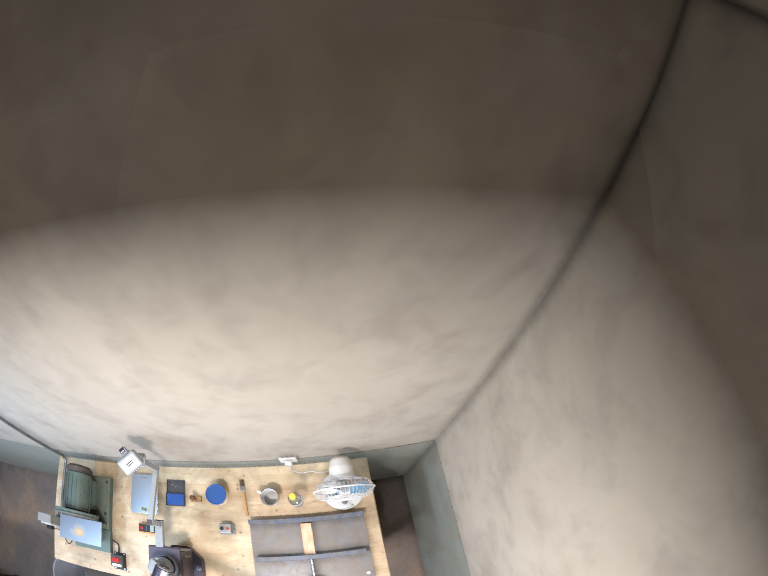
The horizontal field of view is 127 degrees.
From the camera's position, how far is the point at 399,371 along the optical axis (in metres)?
0.94

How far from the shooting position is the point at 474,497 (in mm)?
1191

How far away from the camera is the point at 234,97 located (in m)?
0.33

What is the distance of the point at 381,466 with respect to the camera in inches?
76.89

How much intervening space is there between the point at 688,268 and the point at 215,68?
70.3 centimetres

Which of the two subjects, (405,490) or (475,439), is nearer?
(475,439)

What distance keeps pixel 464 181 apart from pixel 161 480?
194.4cm

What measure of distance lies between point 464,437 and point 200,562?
4.534 ft

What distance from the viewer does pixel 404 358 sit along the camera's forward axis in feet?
2.89

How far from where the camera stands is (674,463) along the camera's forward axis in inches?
15.41

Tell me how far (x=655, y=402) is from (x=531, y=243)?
0.39 m

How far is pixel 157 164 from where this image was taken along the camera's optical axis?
368 mm

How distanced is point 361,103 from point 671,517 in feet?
2.72

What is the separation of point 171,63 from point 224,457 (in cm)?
159.3

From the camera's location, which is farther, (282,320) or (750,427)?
(282,320)

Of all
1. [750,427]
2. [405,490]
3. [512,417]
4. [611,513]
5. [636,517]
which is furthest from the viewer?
[405,490]

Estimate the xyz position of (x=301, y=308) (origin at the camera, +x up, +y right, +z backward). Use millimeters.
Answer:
(-39, -158, -649)

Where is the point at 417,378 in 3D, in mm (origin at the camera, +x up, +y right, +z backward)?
(-267, 99, -996)

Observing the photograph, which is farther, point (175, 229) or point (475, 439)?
point (475, 439)

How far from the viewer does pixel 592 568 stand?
0.52 m

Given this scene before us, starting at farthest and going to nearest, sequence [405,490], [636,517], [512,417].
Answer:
1. [405,490]
2. [512,417]
3. [636,517]

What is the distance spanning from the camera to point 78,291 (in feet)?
1.58

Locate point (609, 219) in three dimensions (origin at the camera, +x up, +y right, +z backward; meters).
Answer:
(0.131, 0.432, -0.559)
